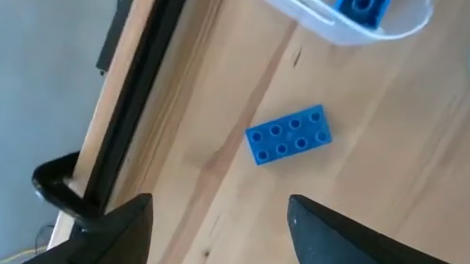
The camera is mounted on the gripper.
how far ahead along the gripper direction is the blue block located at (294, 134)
The blue block located at (294, 134): 142 millimeters.

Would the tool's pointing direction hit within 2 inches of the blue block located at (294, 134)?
no

